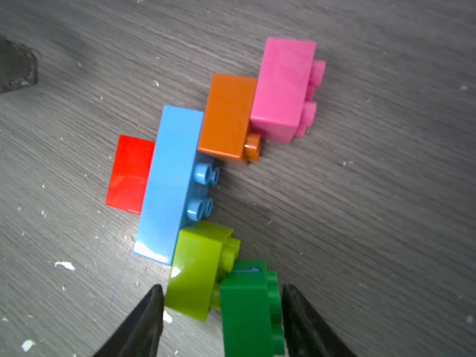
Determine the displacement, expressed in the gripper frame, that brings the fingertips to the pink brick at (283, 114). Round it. The move that takes the tool tip to the pink brick at (283, 114), in its own frame, is 2 cm right, 7 cm up and 2 cm forward.
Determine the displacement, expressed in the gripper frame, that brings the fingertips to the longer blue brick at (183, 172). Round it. The move that takes the tool tip to the longer blue brick at (183, 172), in its own frame, is 2 cm left, 5 cm up and 1 cm forward.
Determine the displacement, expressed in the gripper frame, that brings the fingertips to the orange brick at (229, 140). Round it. The move that takes the tool tip to the orange brick at (229, 140), in its own frame, is 0 cm left, 6 cm up and 2 cm forward.
